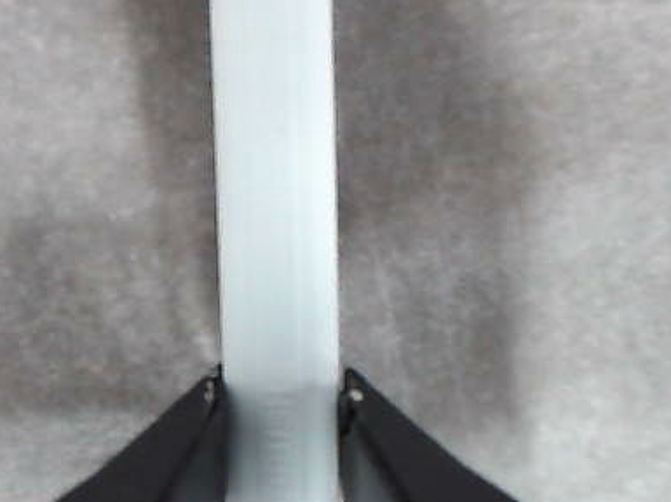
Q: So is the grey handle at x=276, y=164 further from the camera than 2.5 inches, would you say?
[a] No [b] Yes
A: b
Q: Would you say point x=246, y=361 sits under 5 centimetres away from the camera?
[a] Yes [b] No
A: b
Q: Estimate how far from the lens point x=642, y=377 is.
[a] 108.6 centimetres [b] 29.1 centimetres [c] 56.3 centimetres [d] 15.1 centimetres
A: d
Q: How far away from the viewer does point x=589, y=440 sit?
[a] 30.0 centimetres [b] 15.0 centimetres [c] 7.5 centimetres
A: b
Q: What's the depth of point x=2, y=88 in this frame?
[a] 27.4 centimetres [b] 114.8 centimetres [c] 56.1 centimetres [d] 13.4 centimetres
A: d
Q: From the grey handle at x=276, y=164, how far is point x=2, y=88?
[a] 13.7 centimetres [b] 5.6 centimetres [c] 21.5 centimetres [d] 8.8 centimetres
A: b
